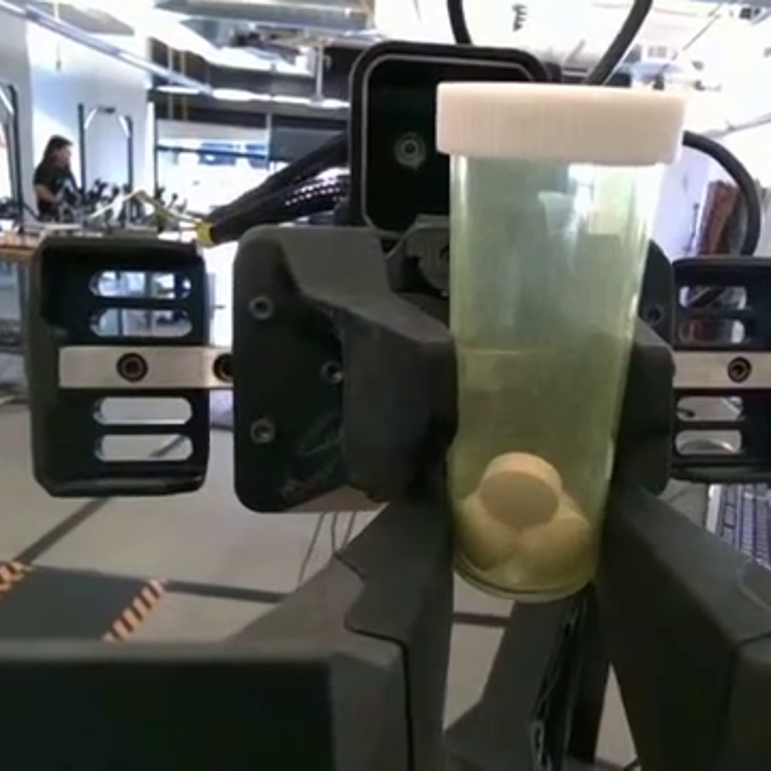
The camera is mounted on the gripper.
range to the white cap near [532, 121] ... 3in
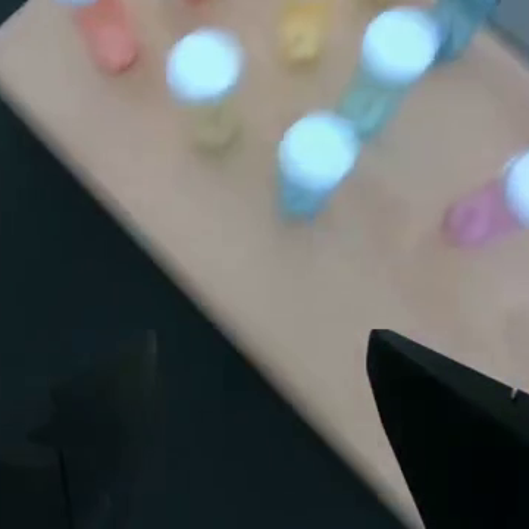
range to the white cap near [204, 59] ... 7in
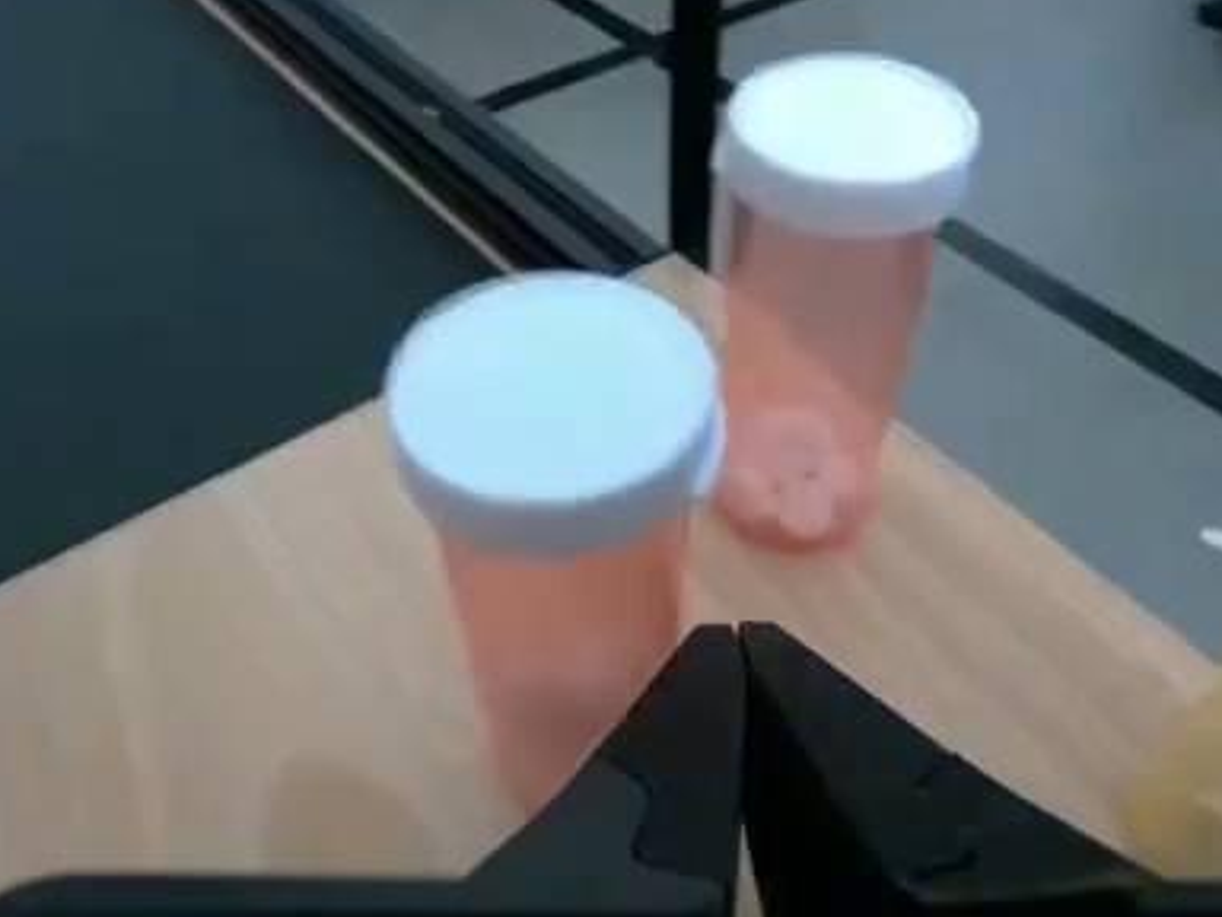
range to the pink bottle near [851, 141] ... 4in
